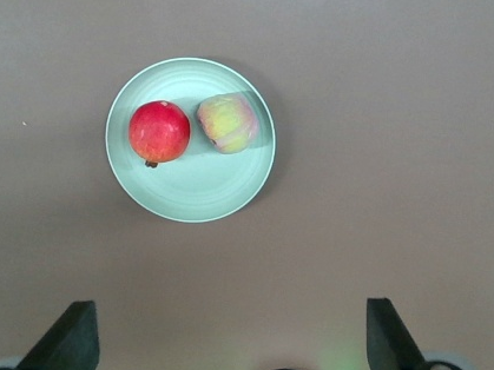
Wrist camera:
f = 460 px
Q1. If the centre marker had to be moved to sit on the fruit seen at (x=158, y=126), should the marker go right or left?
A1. left

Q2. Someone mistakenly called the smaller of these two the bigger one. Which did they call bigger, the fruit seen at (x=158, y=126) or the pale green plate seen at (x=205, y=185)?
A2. the fruit

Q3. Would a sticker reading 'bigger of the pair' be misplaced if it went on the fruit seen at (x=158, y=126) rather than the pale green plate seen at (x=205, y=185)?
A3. yes

